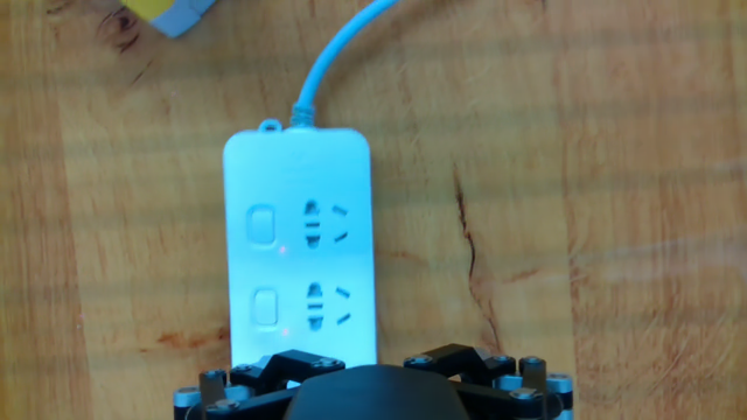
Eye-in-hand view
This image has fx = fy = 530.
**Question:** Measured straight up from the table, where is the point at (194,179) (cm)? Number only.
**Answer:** 0

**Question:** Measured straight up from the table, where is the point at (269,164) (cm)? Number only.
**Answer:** 3

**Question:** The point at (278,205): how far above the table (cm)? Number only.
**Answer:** 3

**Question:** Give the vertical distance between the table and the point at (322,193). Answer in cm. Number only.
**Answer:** 3

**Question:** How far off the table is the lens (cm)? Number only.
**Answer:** 30

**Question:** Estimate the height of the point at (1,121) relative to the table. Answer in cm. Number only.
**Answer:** 0

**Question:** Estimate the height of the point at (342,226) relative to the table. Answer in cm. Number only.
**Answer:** 3

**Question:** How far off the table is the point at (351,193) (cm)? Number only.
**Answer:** 3

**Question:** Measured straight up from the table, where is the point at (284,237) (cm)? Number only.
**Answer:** 3

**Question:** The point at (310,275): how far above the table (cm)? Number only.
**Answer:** 3

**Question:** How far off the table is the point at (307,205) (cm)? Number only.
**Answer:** 3

